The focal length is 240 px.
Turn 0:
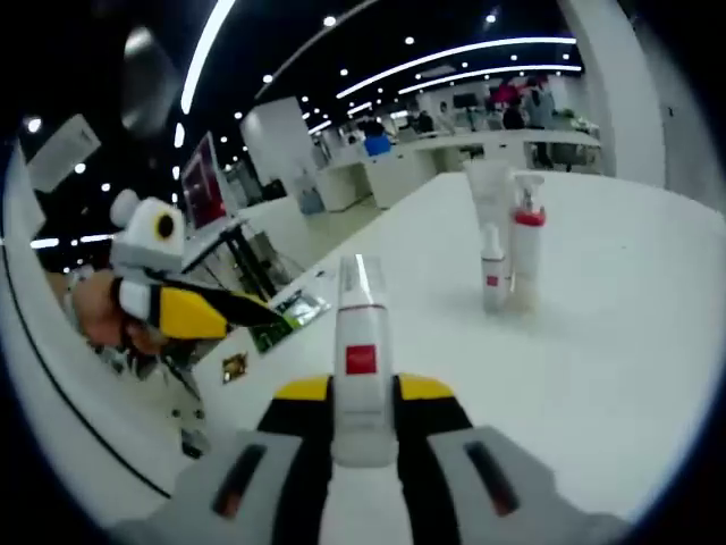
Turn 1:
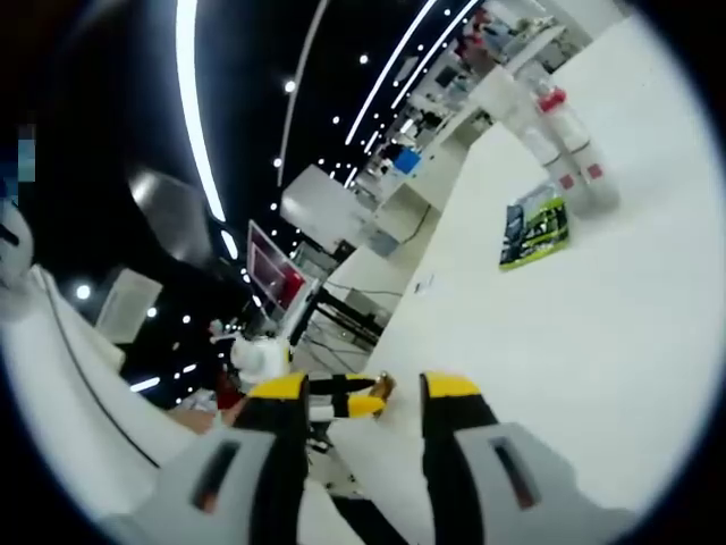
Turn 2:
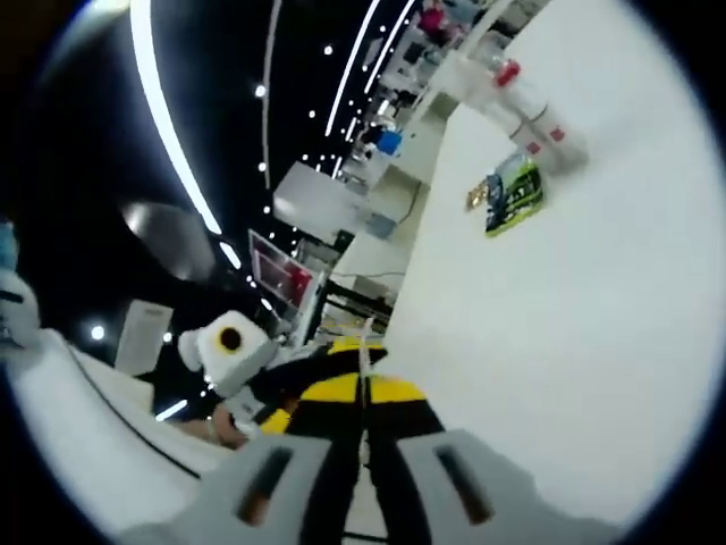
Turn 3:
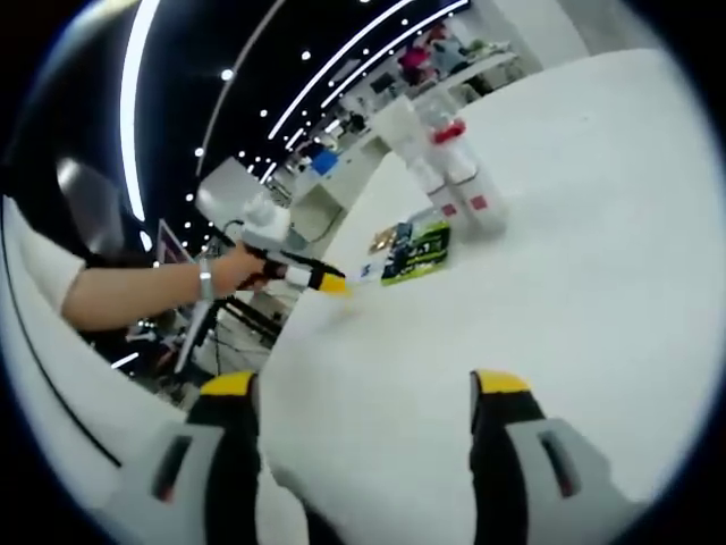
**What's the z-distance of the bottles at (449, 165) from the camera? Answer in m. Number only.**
0.22

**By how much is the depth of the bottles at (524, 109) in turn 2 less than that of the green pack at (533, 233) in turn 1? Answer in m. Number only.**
0.10

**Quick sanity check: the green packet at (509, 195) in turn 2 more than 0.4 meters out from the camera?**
no

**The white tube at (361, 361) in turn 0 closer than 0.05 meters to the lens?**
no

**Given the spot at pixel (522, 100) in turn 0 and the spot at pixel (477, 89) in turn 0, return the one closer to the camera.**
spot at pixel (522, 100) in turn 0

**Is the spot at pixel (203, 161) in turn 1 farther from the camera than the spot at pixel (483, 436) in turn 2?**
yes

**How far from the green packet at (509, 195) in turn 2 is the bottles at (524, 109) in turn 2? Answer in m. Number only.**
0.15

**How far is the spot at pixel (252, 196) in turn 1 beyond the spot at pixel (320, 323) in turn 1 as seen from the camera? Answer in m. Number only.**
2.11

